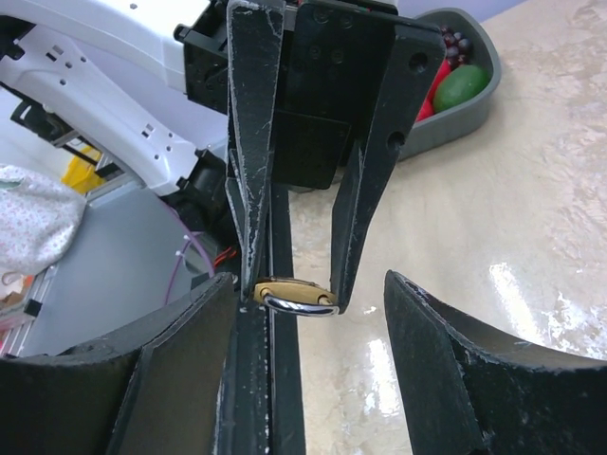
- Work out how much farther the spot at pixel [60, 162] lies from the camera than the spot at pixel [315, 252] does.
A. 236.5cm
B. 493.7cm
- A
- Work out how much farther the spot at pixel [150, 222] lies from the camera than the spot at pixel [326, 202] does.
A. 28.4cm
B. 17.6cm
C. 6.8cm
D. 11.0cm
- B
- Work out how much farther the spot at pixel [459, 41] lies from the camera than the spot at pixel [238, 140] does.
A. 124.8cm
B. 68.5cm
C. 37.6cm
- C
- Find the distance between the spot at pixel [432, 155] and the camera.
A. 184.3cm
B. 119.1cm
C. 49.8cm
D. 77.0cm
- C
